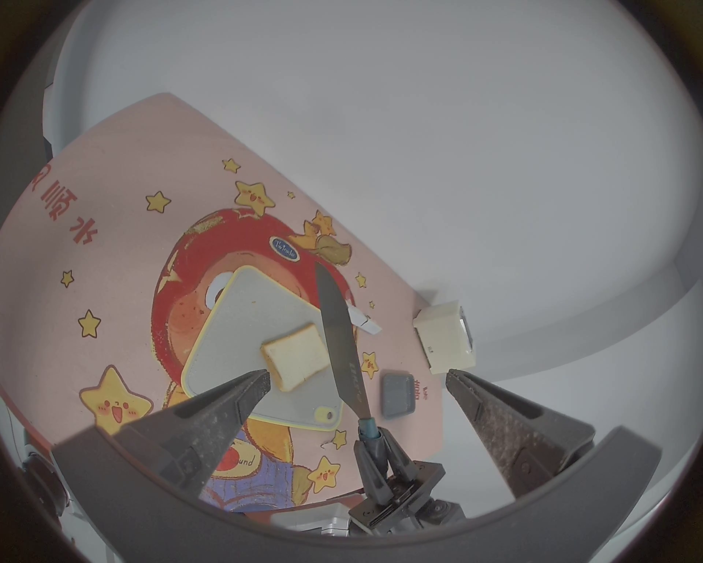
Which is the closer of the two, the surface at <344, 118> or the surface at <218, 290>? The surface at <218, 290>.
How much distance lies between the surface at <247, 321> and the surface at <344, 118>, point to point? 0.380 metres.
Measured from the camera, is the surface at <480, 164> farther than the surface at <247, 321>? Yes.
